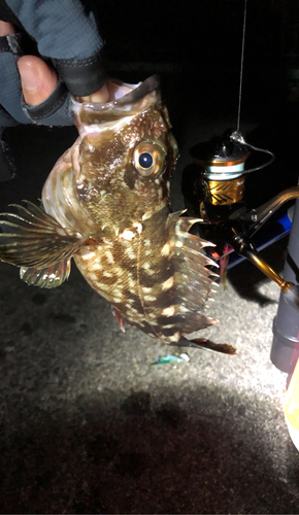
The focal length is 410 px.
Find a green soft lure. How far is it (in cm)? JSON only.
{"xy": [171, 358], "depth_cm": 42.5}
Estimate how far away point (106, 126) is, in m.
0.208
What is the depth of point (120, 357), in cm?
43.2
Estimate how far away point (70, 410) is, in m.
0.397
